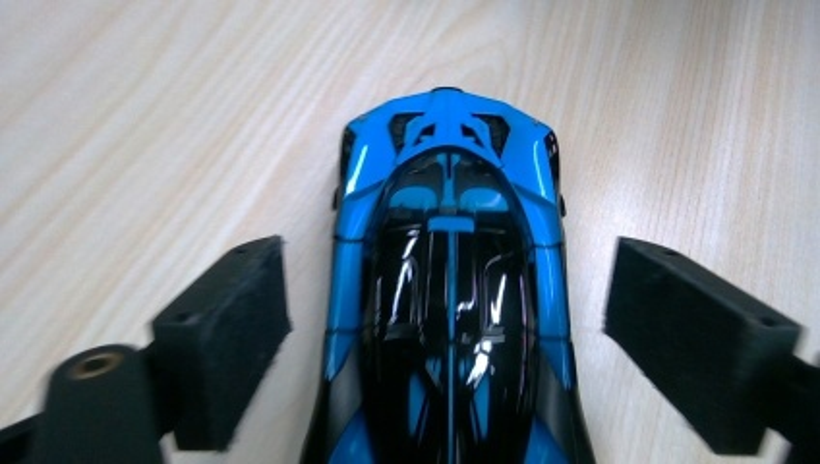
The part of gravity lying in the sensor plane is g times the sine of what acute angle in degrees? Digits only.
24
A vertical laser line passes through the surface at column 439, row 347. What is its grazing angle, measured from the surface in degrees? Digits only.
85
